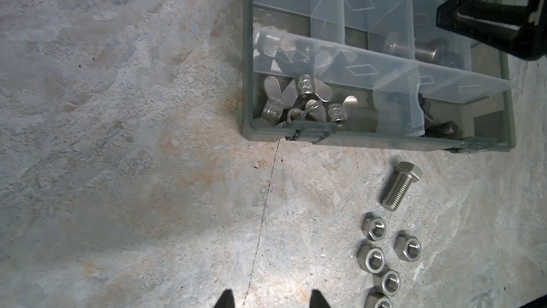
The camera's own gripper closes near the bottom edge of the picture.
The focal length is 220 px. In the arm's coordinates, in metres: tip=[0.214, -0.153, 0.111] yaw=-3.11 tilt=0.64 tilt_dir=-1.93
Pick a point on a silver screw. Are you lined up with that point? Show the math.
Silver screw: pixel (407, 171)
Going straight down, the gripper lands at: (235, 248)
Offset right in the picture ~ 0.177 m
Offset up in the picture ~ 0.067 m
Picture right, in the arm's axes = (cos(yaw), sin(yaw)) = (cos(-3.11), sin(-3.11)) = (-1.000, -0.032)
Picture up, in the arm's axes = (-sin(yaw), cos(yaw)) = (0.032, -1.000)
Move = offset right * picture right + offset up * picture up = 0.177 * (-1.000, -0.032) + 0.067 * (0.032, -1.000) = (-0.175, -0.073) m
New position = tip + move = (0.214, -0.153) + (-0.175, -0.073) = (0.039, -0.226) m
Distance to move = sqrt((-0.175)**2 + (-0.073)**2) = 0.190 m
Lined up (within 0.02 m)? 0.190 >= 0.02, so no
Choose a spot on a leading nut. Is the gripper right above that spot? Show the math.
Leading nut: pixel (407, 247)
Going straight down, the gripper lands at: (235, 248)
Offset right in the picture ~ 0.186 m
Offset up in the picture ~ -0.009 m
Picture right, in the arm's axes = (cos(yaw), sin(yaw)) = (cos(-3.11), sin(-3.11)) = (-1.000, -0.032)
Picture up, in the arm's axes = (-sin(yaw), cos(yaw)) = (0.032, -1.000)
Move = offset right * picture right + offset up * picture up = 0.186 * (-1.000, -0.032) + (-0.009) * (0.032, -1.000) = (-0.186, 0.003) m
New position = tip + move = (0.214, -0.153) + (-0.186, 0.003) = (0.028, -0.150) m
Distance to move = sqrt((-0.186)**2 + 0.003**2) = 0.186 m
Lined up (within 0.02 m)? 0.186 >= 0.02, so no
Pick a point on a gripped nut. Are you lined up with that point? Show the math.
Gripped nut: pixel (378, 305)
Going straight down, the gripper lands at: (235, 248)
Offset right in the picture ~ 0.146 m
Offset up in the picture ~ -0.061 m
Picture right, in the arm's axes = (cos(yaw), sin(yaw)) = (cos(-3.11), sin(-3.11)) = (-1.000, -0.032)
Picture up, in the arm's axes = (-sin(yaw), cos(yaw)) = (0.032, -1.000)
Move = offset right * picture right + offset up * picture up = 0.146 * (-1.000, -0.032) + (-0.061) * (0.032, -1.000) = (-0.148, 0.056) m
New position = tip + move = (0.214, -0.153) + (-0.148, 0.056) = (0.066, -0.097) m
Distance to move = sqrt((-0.148)**2 + 0.056**2) = 0.158 m
Lined up (within 0.02 m)? 0.158 >= 0.02, so no
